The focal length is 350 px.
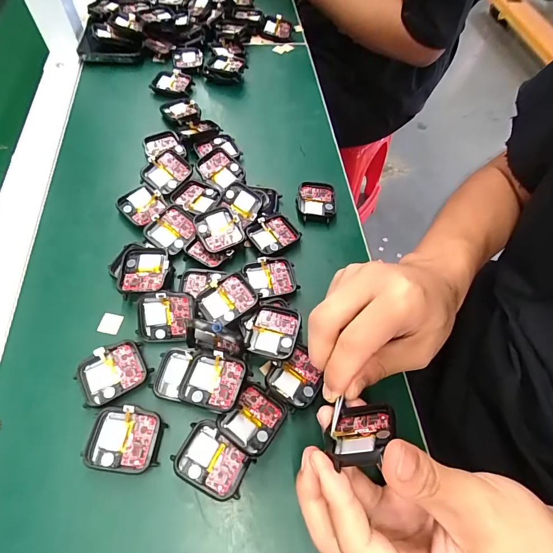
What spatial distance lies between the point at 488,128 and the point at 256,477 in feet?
6.037

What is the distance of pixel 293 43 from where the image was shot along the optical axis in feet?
1.635

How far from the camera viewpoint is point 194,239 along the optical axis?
30.4 cm

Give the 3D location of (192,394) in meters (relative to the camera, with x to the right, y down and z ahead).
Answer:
(-0.057, 0.080, 0.234)

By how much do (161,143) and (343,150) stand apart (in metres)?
0.642

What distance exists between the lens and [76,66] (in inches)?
16.81

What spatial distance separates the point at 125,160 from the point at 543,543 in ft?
1.448

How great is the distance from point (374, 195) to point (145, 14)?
0.875 m

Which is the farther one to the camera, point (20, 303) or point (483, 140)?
point (483, 140)

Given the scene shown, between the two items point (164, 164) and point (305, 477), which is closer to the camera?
point (305, 477)

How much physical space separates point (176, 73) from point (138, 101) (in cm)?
5.7

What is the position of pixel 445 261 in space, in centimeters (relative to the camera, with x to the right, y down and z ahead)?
(13.9, -1.2, 28.4)

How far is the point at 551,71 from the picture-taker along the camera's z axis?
0.341 meters

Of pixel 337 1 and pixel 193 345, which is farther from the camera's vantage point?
pixel 337 1

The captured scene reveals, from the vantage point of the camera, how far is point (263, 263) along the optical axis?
299 mm

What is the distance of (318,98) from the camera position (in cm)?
43.1

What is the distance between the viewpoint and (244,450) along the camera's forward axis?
0.223 metres

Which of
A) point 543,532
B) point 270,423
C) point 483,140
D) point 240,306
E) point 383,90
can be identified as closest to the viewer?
point 543,532

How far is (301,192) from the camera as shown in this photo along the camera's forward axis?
1.126 feet

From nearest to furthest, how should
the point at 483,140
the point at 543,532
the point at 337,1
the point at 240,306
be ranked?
the point at 543,532 < the point at 240,306 < the point at 337,1 < the point at 483,140

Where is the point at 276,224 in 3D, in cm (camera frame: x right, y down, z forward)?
(0.0, -4.9, 32.2)

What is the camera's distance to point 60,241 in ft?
1.002

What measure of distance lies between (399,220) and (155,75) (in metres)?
1.076
